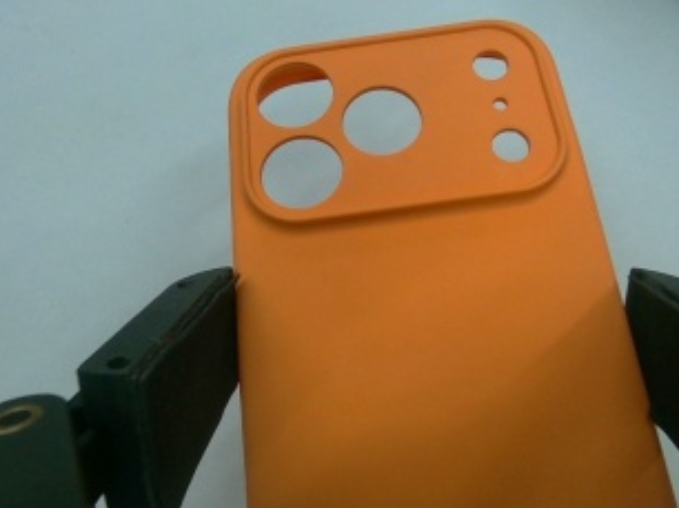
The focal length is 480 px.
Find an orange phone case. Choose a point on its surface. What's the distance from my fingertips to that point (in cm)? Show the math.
Where the fingertips would meet: at (418, 298), depth ≈ 11.4 cm
Orange phone case: at (444, 391), depth ≈ 8.1 cm
Ahead = object depth - fingertip depth = 8.1 - 11.4 = -3.3 cm
Right of the fingertips ≈ 0.2 cm
Down from the fingertips ≈ 1.4 cm
Straight-line distance = √(ahead² + right² + down²) = √((-3.3)² + 0.2² + 1.4²) = 3.6 cm
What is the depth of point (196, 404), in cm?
7.2
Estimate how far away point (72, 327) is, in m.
0.15
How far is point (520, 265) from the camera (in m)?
0.09
